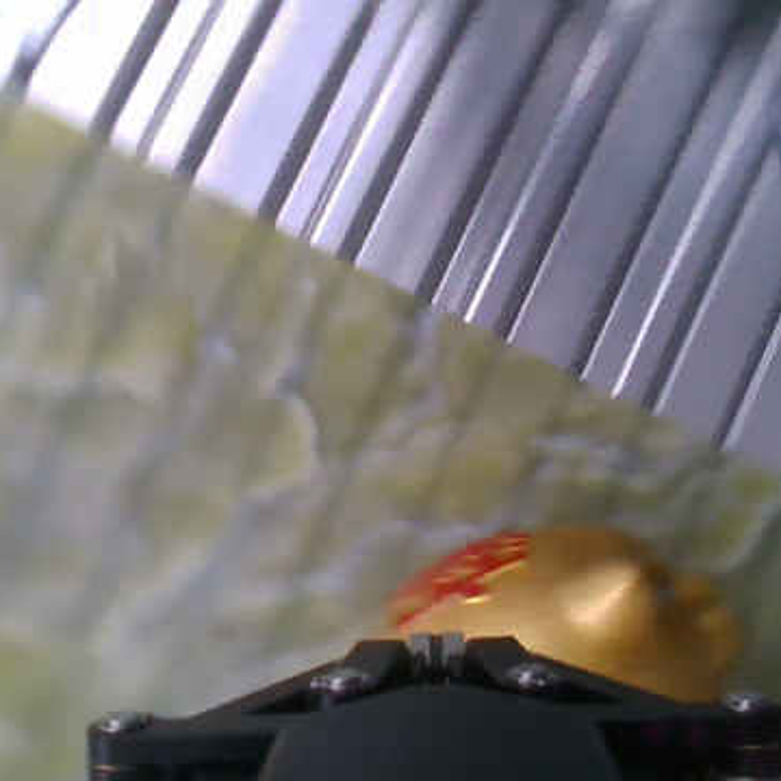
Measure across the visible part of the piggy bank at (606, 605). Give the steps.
Real span ≈ 13.1 cm
Edges: (435, 566), (735, 635)
Span in pixels = √((735 − 435)² + (635 − 566)²) = 308 px
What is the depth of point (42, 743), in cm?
42.6
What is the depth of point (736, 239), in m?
0.48
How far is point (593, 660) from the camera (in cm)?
34.7
